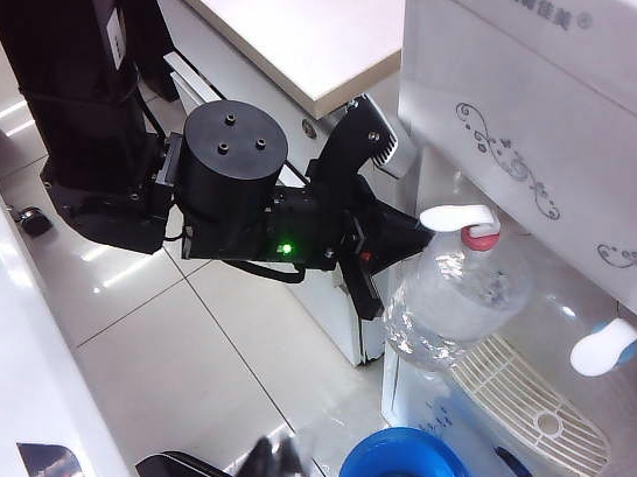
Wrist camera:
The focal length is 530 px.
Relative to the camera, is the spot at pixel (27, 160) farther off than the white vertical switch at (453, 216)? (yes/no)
yes
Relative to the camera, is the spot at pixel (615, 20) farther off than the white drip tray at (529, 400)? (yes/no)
no
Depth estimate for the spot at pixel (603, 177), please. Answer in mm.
252 mm, roughly.
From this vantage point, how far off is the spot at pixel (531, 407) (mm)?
Looks like 480 mm.
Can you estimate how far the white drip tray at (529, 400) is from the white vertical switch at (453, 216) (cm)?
~24 cm
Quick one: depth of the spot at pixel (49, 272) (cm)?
137 cm.
